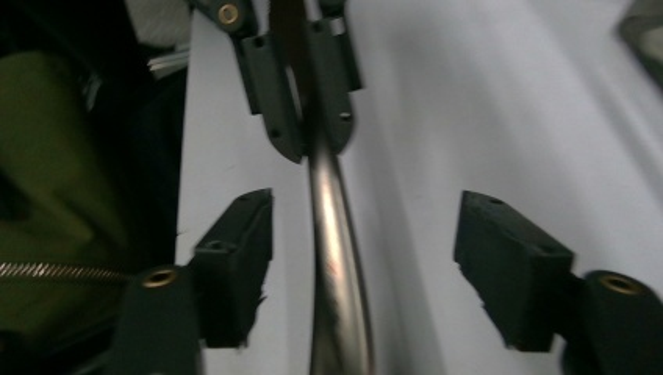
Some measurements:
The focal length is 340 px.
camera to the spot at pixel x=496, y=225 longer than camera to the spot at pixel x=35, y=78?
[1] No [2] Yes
[1] No
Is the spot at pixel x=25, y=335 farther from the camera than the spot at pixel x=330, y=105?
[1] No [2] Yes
[2] Yes
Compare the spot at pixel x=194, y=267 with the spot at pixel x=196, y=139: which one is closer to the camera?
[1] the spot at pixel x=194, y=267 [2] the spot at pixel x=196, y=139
[1] the spot at pixel x=194, y=267
